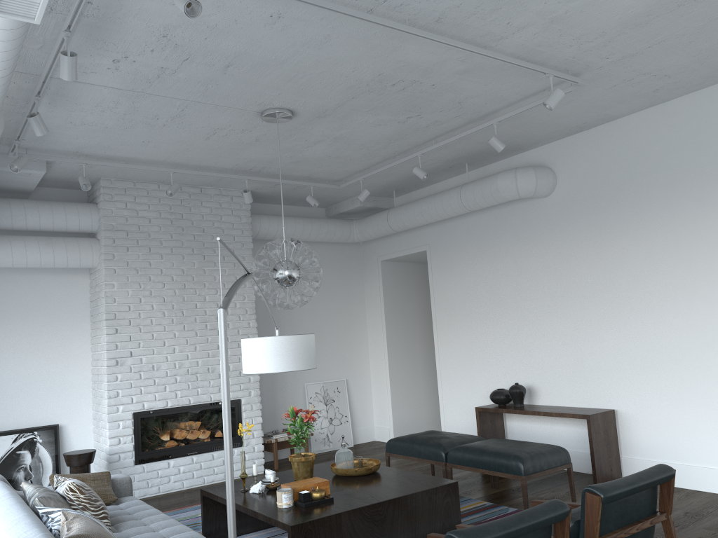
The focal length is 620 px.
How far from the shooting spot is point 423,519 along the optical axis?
403 cm

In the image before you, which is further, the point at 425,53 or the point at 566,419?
the point at 566,419

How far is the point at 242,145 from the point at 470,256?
2931 millimetres

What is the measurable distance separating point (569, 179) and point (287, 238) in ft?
9.75

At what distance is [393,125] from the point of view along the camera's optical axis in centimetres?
539

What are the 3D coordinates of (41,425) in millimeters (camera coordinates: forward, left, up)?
(6230, 3179, -1570)

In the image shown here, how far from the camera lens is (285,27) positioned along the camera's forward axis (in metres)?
3.58

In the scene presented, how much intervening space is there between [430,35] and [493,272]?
363cm

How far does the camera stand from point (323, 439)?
7.97 meters

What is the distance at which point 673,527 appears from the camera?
307cm

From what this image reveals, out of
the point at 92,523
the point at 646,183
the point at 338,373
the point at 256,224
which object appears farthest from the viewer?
the point at 338,373

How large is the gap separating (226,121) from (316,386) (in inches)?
163

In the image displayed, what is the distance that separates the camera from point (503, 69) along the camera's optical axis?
4.38 m

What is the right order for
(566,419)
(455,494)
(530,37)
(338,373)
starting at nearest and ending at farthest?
(530,37), (455,494), (566,419), (338,373)

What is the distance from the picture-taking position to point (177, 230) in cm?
669

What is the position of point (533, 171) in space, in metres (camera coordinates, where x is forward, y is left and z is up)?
(6.09, -1.71, 0.95)

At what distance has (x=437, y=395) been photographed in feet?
28.8

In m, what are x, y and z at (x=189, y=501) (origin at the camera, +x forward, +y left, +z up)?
(5.89, 1.60, -2.20)

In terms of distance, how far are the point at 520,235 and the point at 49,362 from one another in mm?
5033

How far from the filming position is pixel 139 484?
6128mm

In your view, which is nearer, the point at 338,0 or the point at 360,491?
the point at 338,0

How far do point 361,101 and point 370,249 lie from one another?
4.02m

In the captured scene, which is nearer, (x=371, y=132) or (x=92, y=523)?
(x=92, y=523)
